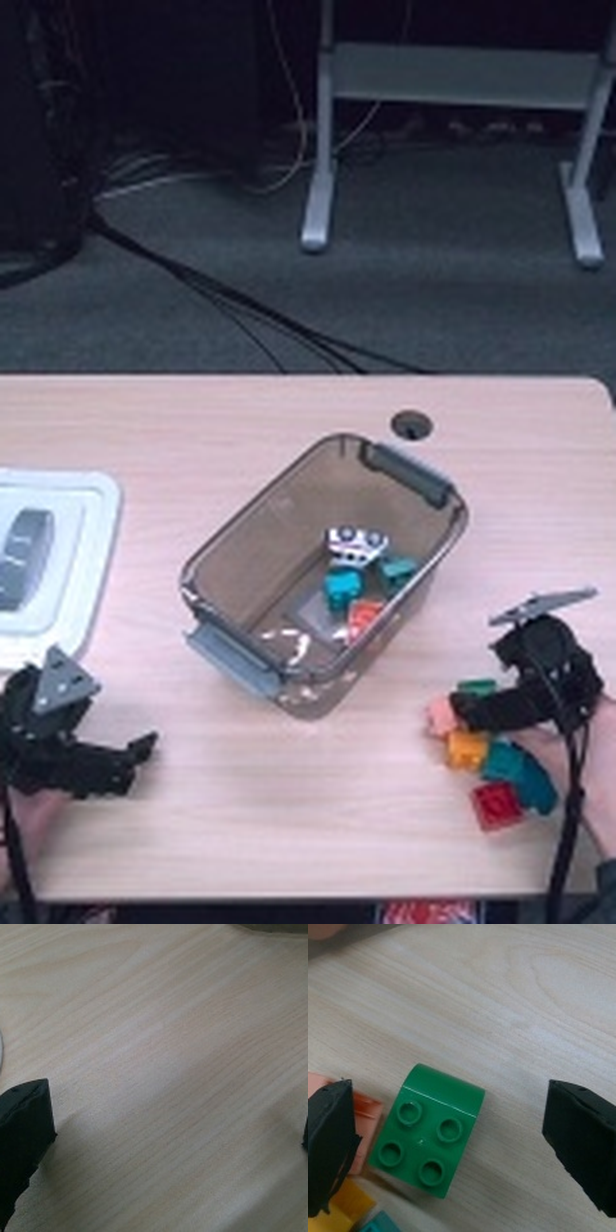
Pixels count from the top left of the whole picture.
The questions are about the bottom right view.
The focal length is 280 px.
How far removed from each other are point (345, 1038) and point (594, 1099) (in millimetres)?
110

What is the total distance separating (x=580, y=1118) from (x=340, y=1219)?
88 mm

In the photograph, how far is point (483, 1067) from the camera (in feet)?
0.44

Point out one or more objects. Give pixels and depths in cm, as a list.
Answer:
- green four-stud brick (429, 1131): 10.5 cm

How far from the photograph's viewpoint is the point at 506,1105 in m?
0.13

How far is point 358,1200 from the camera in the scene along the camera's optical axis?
0.354 feet

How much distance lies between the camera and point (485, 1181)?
0.399ft

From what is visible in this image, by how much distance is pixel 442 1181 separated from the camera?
101mm

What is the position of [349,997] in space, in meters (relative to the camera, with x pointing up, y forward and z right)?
(0.042, 0.138, -0.058)

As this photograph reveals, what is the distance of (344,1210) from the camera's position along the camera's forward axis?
103 mm

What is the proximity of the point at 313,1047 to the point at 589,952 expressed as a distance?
148mm

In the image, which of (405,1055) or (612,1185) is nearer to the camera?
(612,1185)

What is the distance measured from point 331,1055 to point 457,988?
0.07m

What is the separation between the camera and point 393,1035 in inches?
5.30

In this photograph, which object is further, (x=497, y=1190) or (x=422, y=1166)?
(x=497, y=1190)

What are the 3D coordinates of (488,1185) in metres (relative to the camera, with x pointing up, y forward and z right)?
(-0.046, 0.121, 0.011)

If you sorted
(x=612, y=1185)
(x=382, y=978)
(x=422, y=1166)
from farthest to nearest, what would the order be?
(x=382, y=978)
(x=422, y=1166)
(x=612, y=1185)

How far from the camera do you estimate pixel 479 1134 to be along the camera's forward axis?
12.6 centimetres
